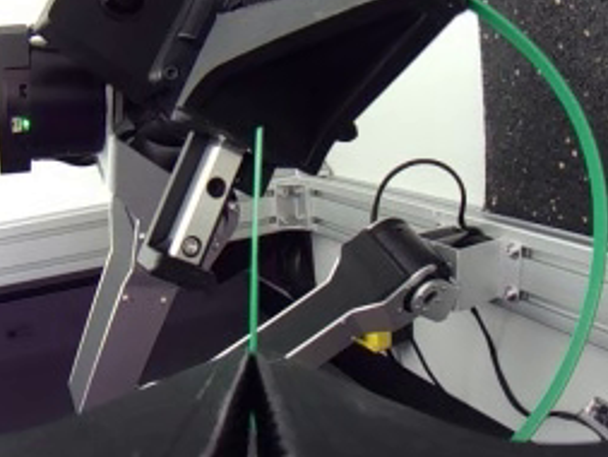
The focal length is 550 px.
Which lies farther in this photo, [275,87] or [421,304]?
[421,304]

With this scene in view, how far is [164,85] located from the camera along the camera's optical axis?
0.175m

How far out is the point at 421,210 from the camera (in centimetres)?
56.4

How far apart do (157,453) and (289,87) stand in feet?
0.399

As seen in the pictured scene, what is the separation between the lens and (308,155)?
16.7 centimetres

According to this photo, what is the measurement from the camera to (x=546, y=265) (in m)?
0.432

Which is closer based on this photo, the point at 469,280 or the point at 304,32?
the point at 304,32

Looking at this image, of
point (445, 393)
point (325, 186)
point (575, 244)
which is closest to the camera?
point (575, 244)

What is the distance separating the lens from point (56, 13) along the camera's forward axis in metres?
0.158

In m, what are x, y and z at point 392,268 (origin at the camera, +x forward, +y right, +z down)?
(0.434, 0.071, 0.032)

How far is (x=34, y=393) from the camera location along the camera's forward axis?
7.504 ft

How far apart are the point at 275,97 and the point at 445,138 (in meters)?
0.439

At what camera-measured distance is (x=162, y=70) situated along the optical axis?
0.170 metres

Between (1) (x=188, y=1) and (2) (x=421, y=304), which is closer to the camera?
(1) (x=188, y=1)

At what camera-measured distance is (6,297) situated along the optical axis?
8.253ft

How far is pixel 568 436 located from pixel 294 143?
462mm

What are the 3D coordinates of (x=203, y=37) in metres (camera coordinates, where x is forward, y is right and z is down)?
(0.170, -0.033, -0.063)

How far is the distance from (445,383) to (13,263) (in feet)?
1.852

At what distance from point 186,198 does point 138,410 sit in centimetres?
11.3

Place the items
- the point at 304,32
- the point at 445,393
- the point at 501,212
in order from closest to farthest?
the point at 304,32
the point at 501,212
the point at 445,393

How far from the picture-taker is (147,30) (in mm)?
175

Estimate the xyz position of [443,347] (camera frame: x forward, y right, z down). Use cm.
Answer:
(63.1, 16.8, 14.2)

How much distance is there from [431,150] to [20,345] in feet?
8.755
